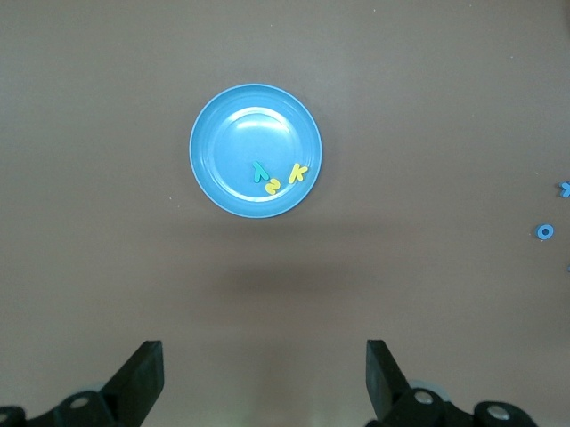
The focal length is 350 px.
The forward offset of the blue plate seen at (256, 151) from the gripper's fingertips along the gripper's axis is 382 mm.
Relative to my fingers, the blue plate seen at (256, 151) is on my left.
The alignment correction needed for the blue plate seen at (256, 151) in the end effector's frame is 39 mm to the left and 131 mm up.
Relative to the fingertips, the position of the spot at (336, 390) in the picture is lower.
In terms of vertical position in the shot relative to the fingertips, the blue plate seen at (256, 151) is further up.
